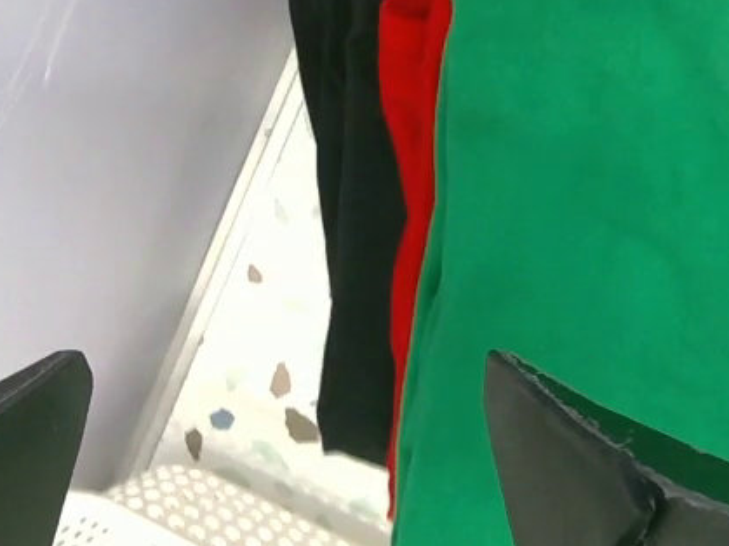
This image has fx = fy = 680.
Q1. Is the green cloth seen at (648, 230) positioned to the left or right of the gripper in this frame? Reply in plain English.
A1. I'm going with right.

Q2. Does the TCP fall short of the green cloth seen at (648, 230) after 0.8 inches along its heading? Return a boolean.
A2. True

